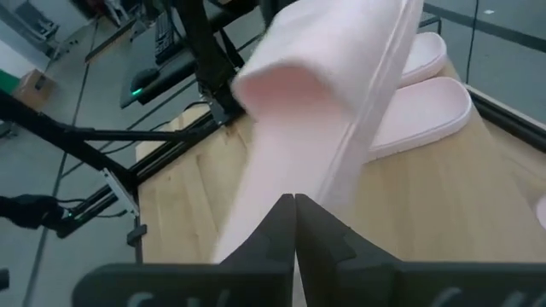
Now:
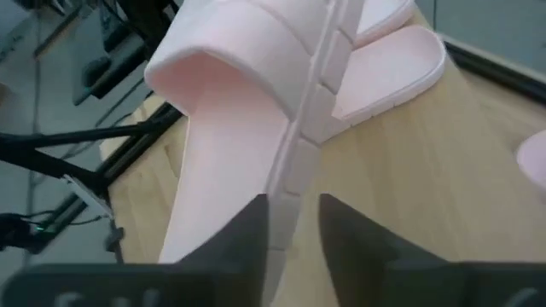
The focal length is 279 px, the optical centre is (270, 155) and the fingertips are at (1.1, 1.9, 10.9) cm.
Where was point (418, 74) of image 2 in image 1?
[443, 120]
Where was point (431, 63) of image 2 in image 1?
[456, 112]
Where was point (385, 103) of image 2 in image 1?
[410, 141]
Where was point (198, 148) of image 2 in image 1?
[263, 150]
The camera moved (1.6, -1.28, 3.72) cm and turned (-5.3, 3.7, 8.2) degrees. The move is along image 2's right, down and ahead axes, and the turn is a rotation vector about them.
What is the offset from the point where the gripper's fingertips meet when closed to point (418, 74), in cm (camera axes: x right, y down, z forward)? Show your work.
Match in image 1: (443, 120)
Lens distortion: small
With the camera's turn undone = (443, 120) rotated by (5.3, -3.7, -8.2) degrees = (414, 72)
Shift in x = 414 − 418 = -4 px, too small to triangulate
Depth by eye ≈ 27.9 cm
Right of the camera ≈ 15.0 cm
Down from the camera ≈ -8.2 cm
From the fingertips = (right, down, depth) − fingertips = (15.0, -8.2, 27.9) − (1.1, 1.9, 10.9) = (13.9, -10.1, 17.0) cm
If I closed now, would that point be between the fingertips? no
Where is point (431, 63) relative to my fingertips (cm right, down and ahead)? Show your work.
Match in image 1: (456, 112)
Lens distortion: small
With the camera's turn undone = (456, 112) rotated by (5.3, -3.7, -8.2) degrees = (425, 63)
Shift in x = 425 − 431 = -6 px, too small to triangulate
Depth by eye ≈ 27.7 cm
Right of the camera ≈ 16.2 cm
Down from the camera ≈ -9.3 cm
From the fingertips = (right, down, depth) − fingertips = (16.2, -9.3, 27.7) − (1.1, 1.9, 10.9) = (15.1, -11.2, 16.8) cm
If I closed now, would that point be between the fingertips? no
